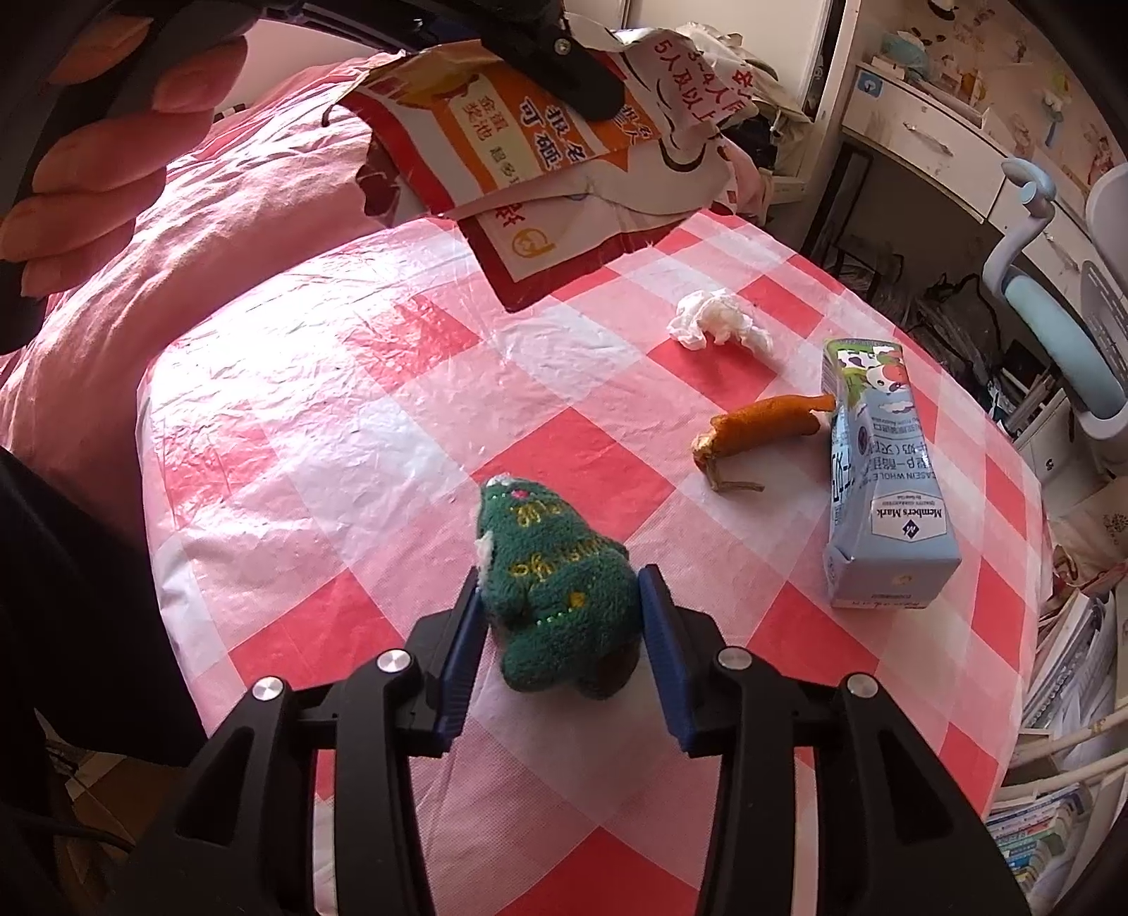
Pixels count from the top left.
**Question:** The green plush toy width?
**Answer:** 4.0 cm

**Question:** Quick one: the tissue or the milk carton, which is farther out from the camera?
**Answer:** the tissue

**Question:** In terms of depth, which comes first from the camera: the peel or the green plush toy?
**Answer:** the green plush toy

